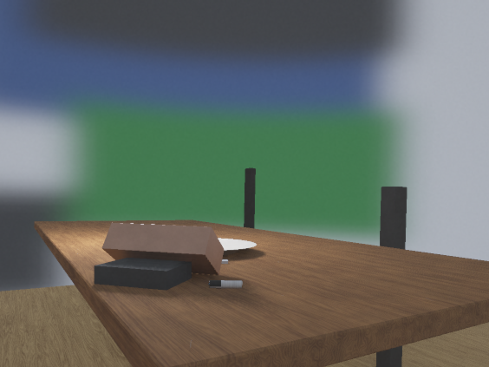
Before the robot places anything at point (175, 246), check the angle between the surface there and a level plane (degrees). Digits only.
57
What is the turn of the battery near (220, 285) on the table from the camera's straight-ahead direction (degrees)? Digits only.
88
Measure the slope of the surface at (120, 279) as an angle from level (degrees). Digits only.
90
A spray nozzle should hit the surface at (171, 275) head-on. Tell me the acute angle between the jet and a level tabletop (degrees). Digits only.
1
